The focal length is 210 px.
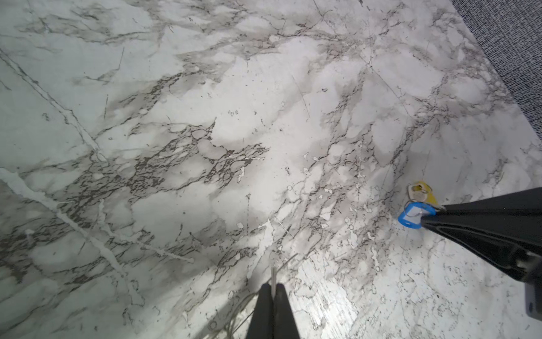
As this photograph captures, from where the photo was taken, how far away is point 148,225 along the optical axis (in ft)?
0.51

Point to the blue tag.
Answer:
[412, 217]

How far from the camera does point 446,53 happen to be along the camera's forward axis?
1.279 feet

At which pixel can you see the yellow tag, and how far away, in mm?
[422, 193], 256 mm

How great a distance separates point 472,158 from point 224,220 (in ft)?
1.26

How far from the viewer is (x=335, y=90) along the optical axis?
0.871 ft

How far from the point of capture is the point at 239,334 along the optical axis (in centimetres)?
15.3

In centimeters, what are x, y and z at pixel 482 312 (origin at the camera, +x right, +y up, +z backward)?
(25.2, -15.9, -23.8)

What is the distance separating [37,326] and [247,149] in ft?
0.59

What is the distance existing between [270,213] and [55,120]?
18.1 centimetres

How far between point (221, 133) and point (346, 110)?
0.16 metres

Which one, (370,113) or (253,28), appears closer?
(253,28)

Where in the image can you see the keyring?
[273,276]

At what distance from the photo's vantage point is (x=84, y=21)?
187 mm

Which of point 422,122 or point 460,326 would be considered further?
point 422,122

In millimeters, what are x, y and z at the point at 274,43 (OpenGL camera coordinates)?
(4, 142, -255)

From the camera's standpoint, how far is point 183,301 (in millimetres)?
148

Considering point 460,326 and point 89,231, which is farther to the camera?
point 460,326

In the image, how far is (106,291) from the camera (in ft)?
0.45

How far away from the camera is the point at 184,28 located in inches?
8.61
